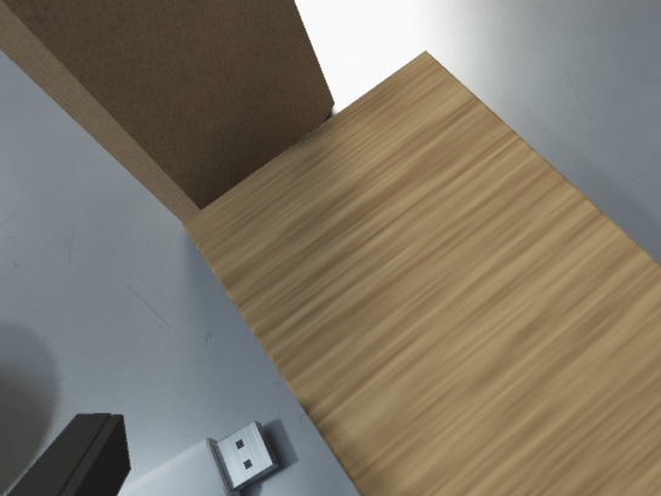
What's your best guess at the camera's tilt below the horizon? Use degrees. 64
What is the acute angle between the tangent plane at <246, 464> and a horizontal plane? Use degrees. 0
